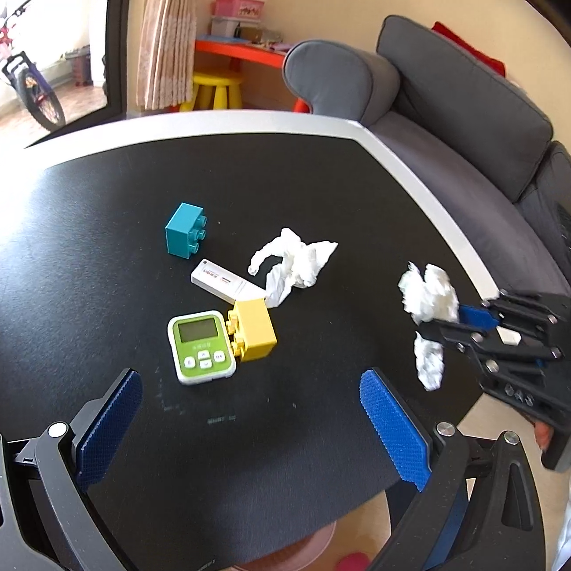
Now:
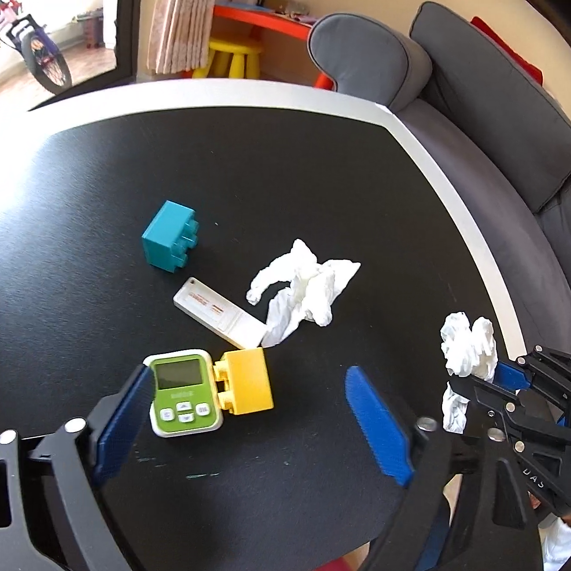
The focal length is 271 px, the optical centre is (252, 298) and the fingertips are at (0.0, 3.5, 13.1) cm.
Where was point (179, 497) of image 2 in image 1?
[203, 441]
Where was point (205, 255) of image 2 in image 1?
[212, 244]
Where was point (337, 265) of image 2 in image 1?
[318, 245]
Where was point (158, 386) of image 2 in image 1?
[181, 341]
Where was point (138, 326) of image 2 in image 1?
[162, 299]
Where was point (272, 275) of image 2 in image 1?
[266, 251]
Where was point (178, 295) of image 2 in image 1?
[194, 272]
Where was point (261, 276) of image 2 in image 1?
[258, 255]
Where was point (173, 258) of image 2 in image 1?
[189, 246]
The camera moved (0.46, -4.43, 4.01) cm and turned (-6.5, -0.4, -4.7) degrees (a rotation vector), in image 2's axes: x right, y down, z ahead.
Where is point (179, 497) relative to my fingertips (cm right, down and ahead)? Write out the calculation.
Match in image 1: (203, 441)
Lens distortion: too large to triangulate
Depth ≈ 12.0 cm
Right of the camera ≈ -4.2 cm
Down from the camera ≈ 11.4 cm
Offset = (right, down, depth) − fingertips = (-4.2, 11.4, 12.0) − (0.0, 3.5, 13.1) = (-4.2, 7.9, -1.1) cm
If I closed now, would that point be between the fingertips? no
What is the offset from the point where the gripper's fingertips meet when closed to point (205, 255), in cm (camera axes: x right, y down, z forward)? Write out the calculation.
Match in image 1: (212, 244)
Lens distortion: small
Corrected for the turn = (212, 244) rotated by (6.5, 0.4, 4.7) degrees = (219, 208)
Shift in y = 208 − 255 = -47 px
Pixels from centre = 208 − 298 = -90 px
Depth = (focal length × move down − pixels from centre × move ahead) / shift = (271 × (-4.43) − (-90) × 4.01) / (-47) = (-1200.53 − (-360.9)) / (-47) = -839.63 / (-47) = 17.9 cm
Right of the camera = (x − centre x) × depth / focal length = (205 − 252) × 17.9 / 271 = -3.1 cm
Down from the camera = (y − centre y) × depth / focal length = (255 − 298) × 17.9 / 271 = -2.8 cm
Offset = (right, down, depth) − fingertips = (-3.1, -2.8, 17.9) − (0.0, 3.5, 13.1) = (-3.1, -6.3, 4.8) cm
If I closed now, would that point be between the fingertips? no
